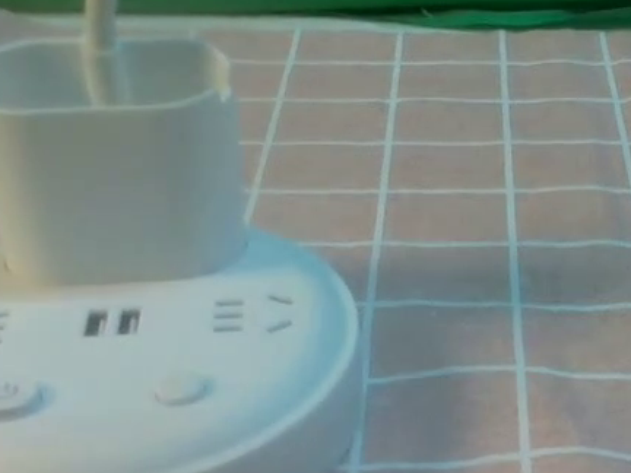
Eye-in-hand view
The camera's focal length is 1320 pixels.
What's the z-distance of the point at [292, 221] from the camera, in millimetres?
481 millimetres

Camera distance of the lamp located at [104, 389], in millimetres?
352 millimetres

Could you estimate how far the point at [311, 78] is from the camera, in millimetres?
585 millimetres

How much distance separates the camera from the point at [132, 56], in millimetres?
397 millimetres

Is distance camera to the point at [154, 40] smaller than 600 millimetres?
yep

Where along the depth axis is the point at [53, 415], counting from the camera, in millimetres?
344 millimetres

The point at [250, 191] is how far from the camera, in millimetres?
501 millimetres

What's the distance to the point at [542, 464] from the camera position, in millimetres?
359 millimetres

